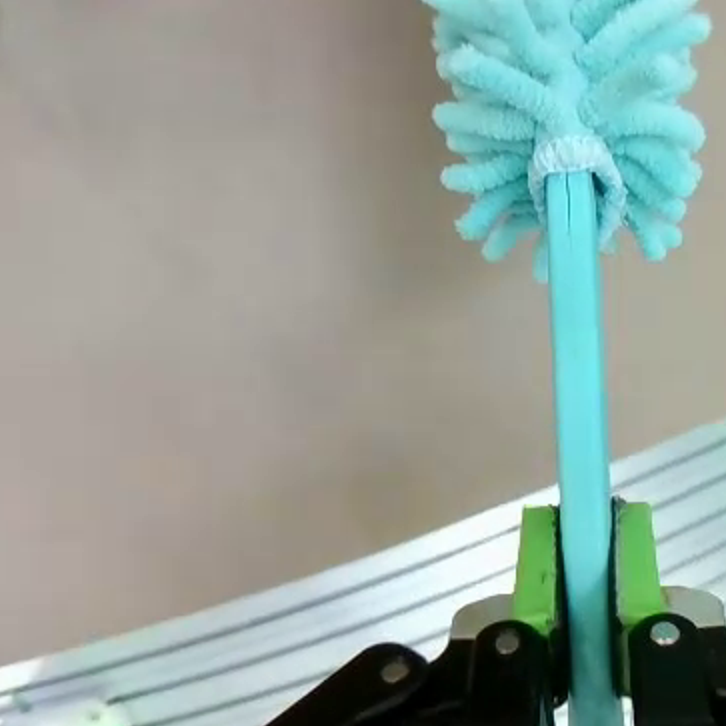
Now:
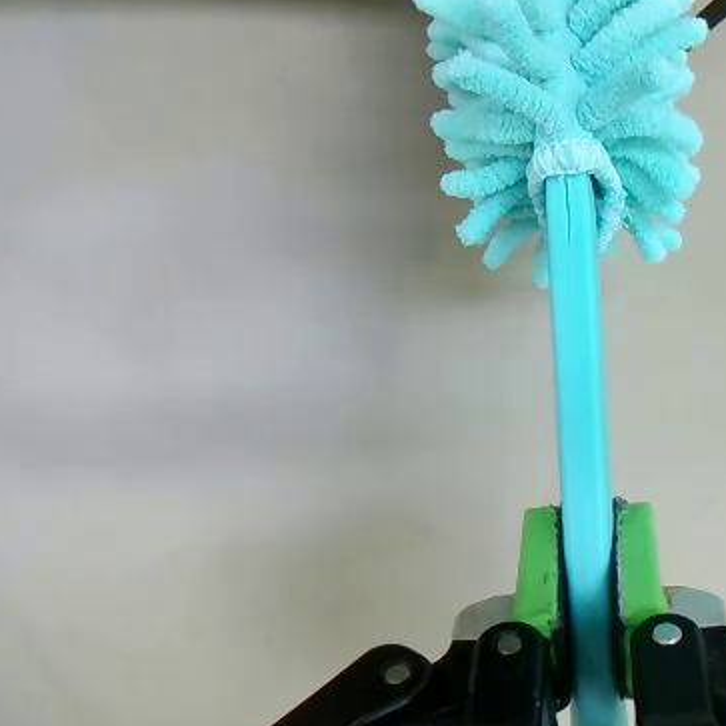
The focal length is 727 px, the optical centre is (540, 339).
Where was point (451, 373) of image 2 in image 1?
hidden
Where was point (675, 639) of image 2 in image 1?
on the gripper
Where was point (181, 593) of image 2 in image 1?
[319, 214]
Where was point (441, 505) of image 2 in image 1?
hidden
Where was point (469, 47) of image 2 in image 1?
moved
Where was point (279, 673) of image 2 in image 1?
[402, 257]
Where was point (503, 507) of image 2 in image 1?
hidden
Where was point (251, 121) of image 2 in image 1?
out of view
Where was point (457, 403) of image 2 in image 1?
hidden
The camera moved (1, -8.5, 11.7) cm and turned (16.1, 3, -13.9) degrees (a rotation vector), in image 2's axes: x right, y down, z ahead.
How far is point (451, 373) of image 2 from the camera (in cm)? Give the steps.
Match in image 1: hidden, so can't triangulate
Depth ≈ 28.2 cm
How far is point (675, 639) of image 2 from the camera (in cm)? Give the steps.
Match in image 1: it moves with the camera, so can't triangulate
Depth ≈ 10.1 cm
